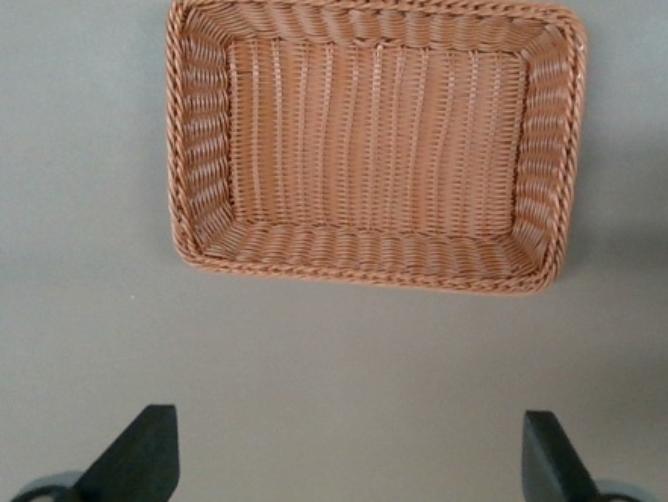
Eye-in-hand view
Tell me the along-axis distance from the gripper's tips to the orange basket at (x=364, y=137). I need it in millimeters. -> 395 mm
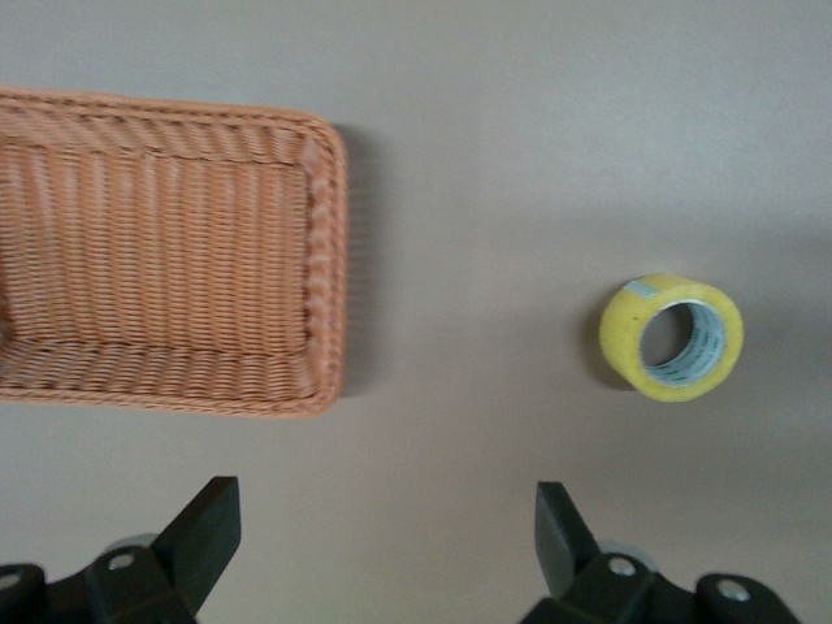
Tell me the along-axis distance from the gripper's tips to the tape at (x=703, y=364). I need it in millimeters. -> 297 mm
